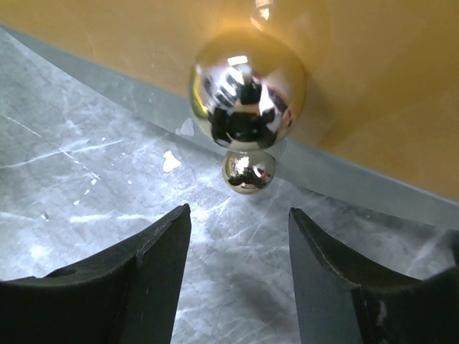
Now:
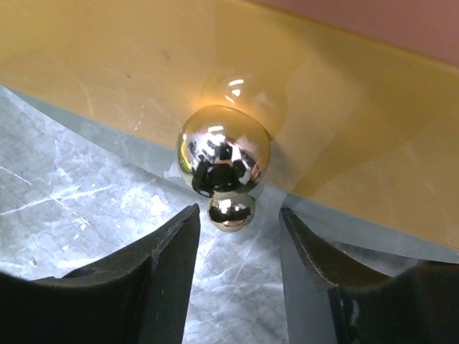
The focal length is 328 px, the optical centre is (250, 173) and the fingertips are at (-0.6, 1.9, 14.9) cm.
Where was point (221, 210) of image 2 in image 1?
[238, 170]
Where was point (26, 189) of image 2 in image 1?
[35, 141]
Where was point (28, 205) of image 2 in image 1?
[38, 158]
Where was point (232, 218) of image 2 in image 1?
[249, 180]
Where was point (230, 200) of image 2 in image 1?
[248, 158]
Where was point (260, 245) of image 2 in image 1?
[278, 206]
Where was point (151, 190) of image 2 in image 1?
[164, 145]
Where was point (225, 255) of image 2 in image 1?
[240, 215]
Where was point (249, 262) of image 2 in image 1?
[266, 223]
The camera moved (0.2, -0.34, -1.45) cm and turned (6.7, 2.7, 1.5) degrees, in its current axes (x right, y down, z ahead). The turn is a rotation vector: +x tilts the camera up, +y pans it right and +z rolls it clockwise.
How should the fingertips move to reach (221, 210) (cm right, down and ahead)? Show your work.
In image 1: (238, 170)
Lens distortion: small
Without the rotation = (238, 170) rotated by (-6.7, -2.7, -1.5) degrees = (223, 209)
Disparity in x = 223 − 221 = 2 px, too small to triangulate
Depth by eye ≈ 13.9 cm
Right of the camera = (x − centre x) × depth / focal length = (221 − 250) × 13.9 / 328 = -1.2 cm
Down from the camera = (y − centre y) × depth / focal length = (210 − 173) × 13.9 / 328 = 1.6 cm
Offset = (right, down, depth) − fingertips = (-1.2, 1.6, 13.9) − (-0.6, 1.9, 14.9) = (-0.6, -0.3, -1.0) cm
Would the fingertips close on that exact spot? yes
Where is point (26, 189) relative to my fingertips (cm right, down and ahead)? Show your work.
In image 1: (35, 141)
Lens distortion: small
Without the rotation = (35, 141) rotated by (-6.7, -2.7, -1.5) degrees = (13, 185)
Disparity in x = 13 − 26 = -13 px
Pixels from centre = 13 − 250 = -237 px
Depth = (focal length × move right − pixels from centre × move ahead) / disparity = (328 × 0.2 − (-237) × (-1.45)) / (-13) = (65.6 − 343.65) / (-13) = -278.05 / (-13) = 21.4 cm
Right of the camera ≈ -14.8 cm
Down from the camera ≈ 1.1 cm
Offset = (right, down, depth) − fingertips = (-14.8, 1.1, 21.4) − (-0.6, 1.9, 14.9) = (-14.2, -0.8, 6.5) cm
Would the fingertips close on that exact spot? no
